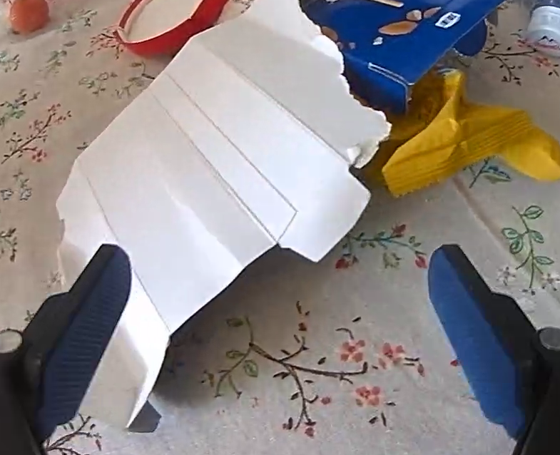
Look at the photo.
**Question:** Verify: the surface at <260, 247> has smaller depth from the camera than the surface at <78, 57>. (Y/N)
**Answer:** Y

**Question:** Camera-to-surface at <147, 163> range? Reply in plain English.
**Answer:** Roughly 19.7 centimetres.

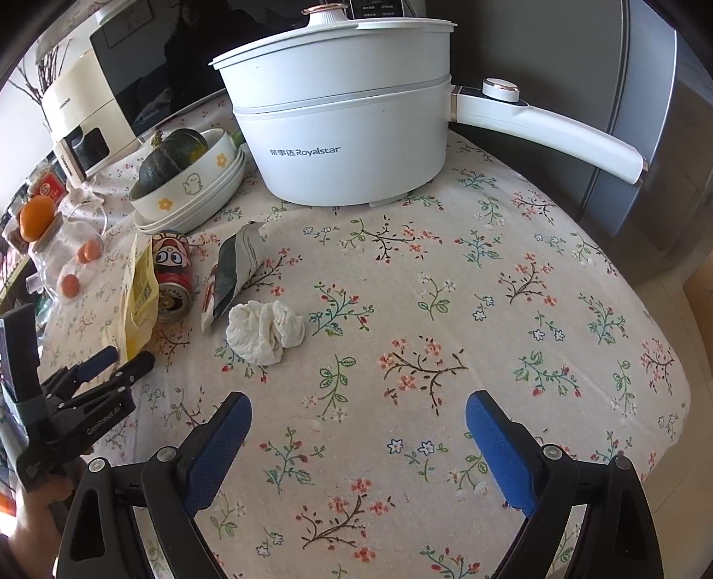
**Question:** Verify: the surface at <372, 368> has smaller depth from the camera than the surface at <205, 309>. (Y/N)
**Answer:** Y

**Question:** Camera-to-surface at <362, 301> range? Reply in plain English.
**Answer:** Roughly 20.8 centimetres.

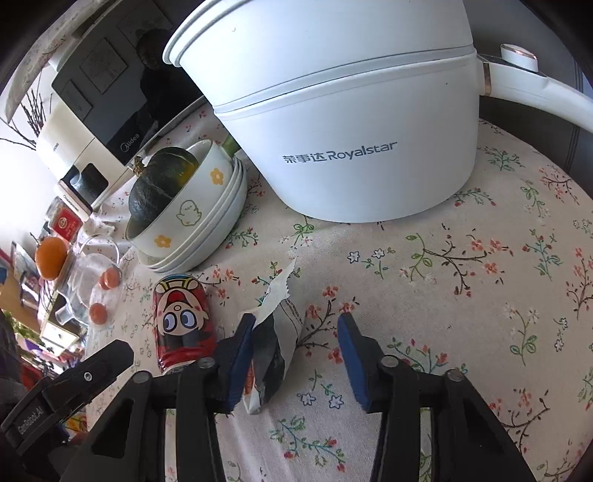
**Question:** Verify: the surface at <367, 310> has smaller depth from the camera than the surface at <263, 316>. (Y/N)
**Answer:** N

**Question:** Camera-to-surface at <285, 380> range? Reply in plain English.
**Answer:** Roughly 13.6 centimetres.

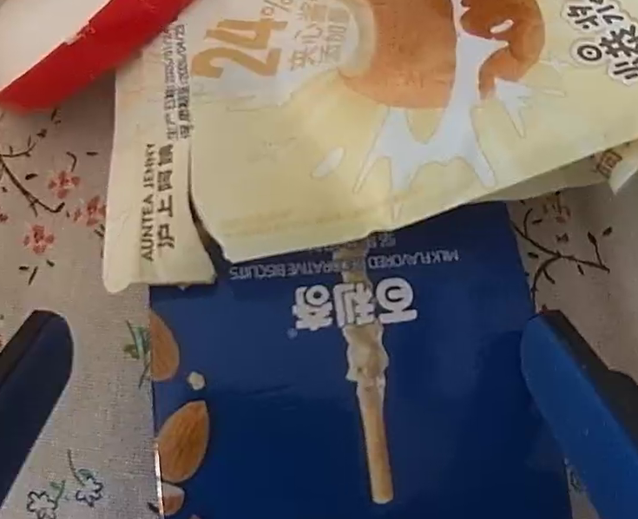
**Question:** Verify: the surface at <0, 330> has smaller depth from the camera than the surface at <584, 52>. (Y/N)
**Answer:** N

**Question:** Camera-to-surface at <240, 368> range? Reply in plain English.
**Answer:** Roughly 11.1 centimetres.

